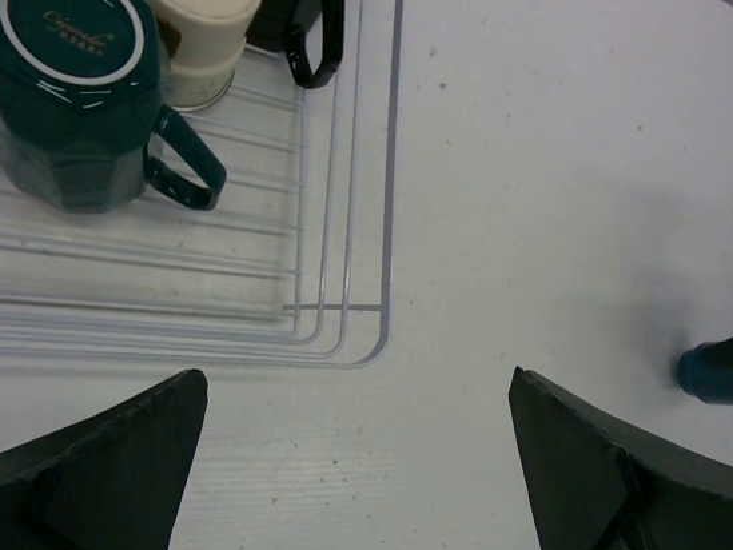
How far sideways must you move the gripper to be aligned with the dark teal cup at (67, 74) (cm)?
left: 10.7cm
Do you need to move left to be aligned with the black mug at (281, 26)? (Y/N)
Y
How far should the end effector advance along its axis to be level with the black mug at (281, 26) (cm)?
roughly 27.9cm
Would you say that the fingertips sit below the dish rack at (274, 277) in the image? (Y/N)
Y
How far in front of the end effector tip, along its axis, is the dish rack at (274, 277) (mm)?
roughly 187mm
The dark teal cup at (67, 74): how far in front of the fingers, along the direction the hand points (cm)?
roughly 11.6cm
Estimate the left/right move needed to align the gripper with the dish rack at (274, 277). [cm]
left: 6.6cm
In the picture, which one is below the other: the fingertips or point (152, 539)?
point (152, 539)
